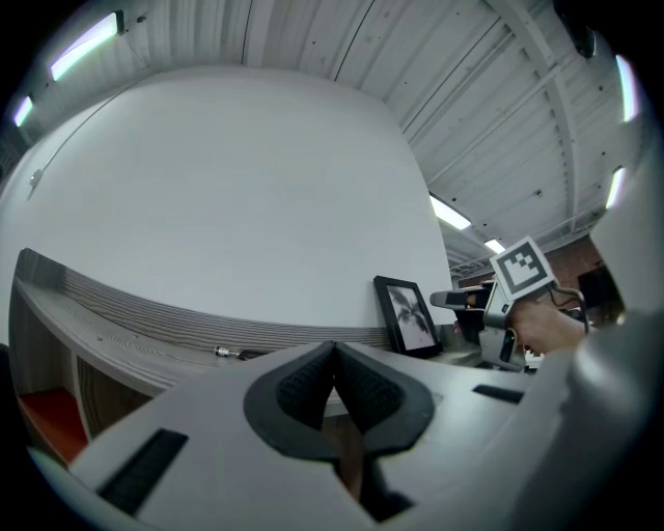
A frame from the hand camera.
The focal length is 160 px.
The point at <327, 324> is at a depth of 23.7 cm.
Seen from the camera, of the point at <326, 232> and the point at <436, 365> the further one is the point at <326, 232>.
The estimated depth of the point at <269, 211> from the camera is 26.4 cm.
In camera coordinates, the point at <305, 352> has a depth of 8.9 cm.
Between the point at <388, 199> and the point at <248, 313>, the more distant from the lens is the point at <388, 199>.
